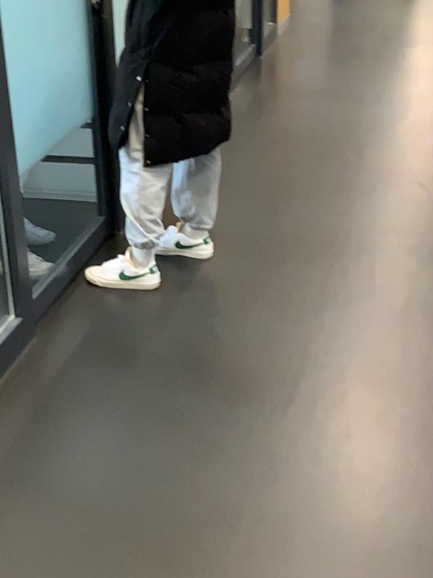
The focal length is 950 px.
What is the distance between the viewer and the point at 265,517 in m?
2.29

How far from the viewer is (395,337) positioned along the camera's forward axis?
120 inches

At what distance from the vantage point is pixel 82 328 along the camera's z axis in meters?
3.14

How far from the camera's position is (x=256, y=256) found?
3630mm

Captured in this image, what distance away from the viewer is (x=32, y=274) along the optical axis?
11.0ft

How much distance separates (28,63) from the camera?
145 inches

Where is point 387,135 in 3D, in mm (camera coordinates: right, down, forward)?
(863, -781, 4883)

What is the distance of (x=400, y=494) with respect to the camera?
2.36 m

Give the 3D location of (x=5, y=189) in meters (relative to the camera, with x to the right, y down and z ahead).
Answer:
(-0.62, -0.29, 2.77)

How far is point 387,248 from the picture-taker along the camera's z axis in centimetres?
367

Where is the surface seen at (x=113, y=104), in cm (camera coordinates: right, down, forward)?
(-37, -66, 337)

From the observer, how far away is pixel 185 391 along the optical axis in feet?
9.16
